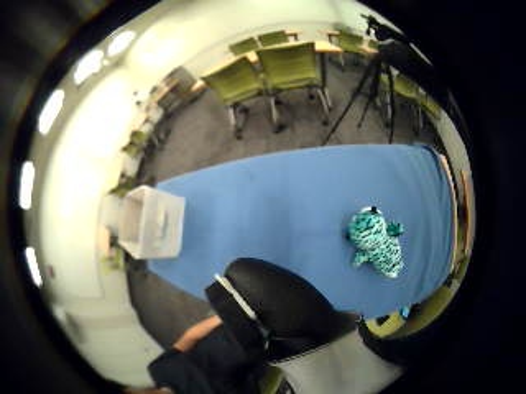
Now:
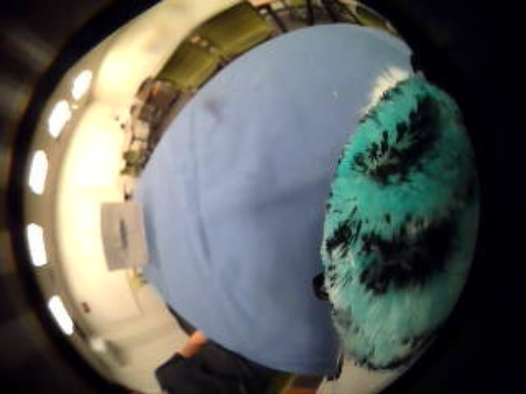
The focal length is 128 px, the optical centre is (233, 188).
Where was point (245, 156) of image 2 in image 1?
[318, 201]
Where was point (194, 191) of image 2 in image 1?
[282, 208]
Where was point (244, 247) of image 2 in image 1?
[312, 238]
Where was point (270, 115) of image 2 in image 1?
[332, 188]
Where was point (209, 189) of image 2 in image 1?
[295, 210]
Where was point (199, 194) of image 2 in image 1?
[286, 210]
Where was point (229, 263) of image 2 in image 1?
[302, 246]
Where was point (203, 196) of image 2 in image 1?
[289, 212]
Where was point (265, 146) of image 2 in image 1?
[327, 200]
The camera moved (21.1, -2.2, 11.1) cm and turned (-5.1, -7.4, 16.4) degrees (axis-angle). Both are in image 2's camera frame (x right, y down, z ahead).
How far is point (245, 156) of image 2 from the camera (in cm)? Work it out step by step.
Match in image 1: (318, 201)
Lens distortion: too large to triangulate
Estimated depth ~ 11.8 cm
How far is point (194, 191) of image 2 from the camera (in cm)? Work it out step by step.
Match in image 1: (282, 208)
Lens distortion: small
Corrected for the turn = (282, 208) rotated by (5.1, 7.4, -16.4) degrees = (304, 180)
Parallax in x = 304 - 194 = 110 px
Pixels from centre = 304 - 233 = 71 px
Depth = (focal length * move right - pixels from centre * move ahead) / parallax = (128 * 21.1 - 71 * 11.1) / 110 = (2700.8 - 788.1) / 110 = 1912.7 / 110 = 17.4 cm
